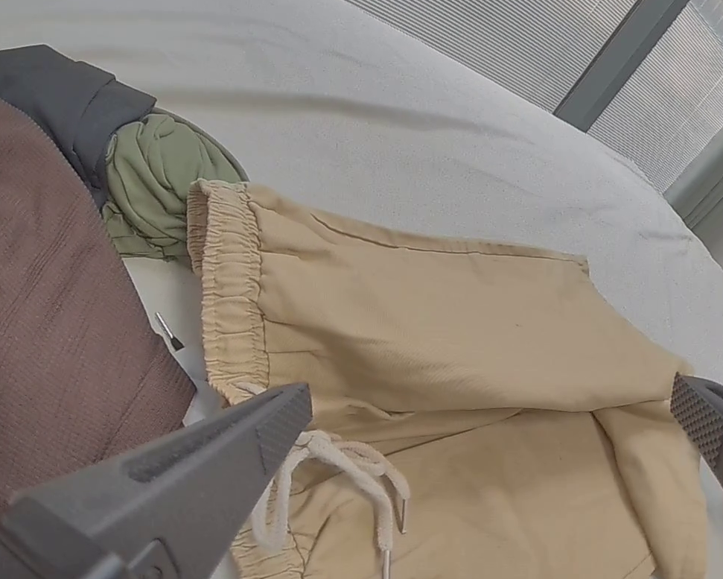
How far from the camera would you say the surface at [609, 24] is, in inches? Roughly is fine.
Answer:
about 39 in
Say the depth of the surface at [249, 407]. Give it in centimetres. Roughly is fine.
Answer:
about 9 cm
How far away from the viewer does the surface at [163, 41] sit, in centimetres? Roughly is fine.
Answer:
about 38 cm
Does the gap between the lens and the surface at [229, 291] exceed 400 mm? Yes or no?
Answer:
no
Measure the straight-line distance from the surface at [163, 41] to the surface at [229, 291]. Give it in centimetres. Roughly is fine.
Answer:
about 37 cm
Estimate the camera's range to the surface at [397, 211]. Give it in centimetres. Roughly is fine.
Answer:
about 39 cm
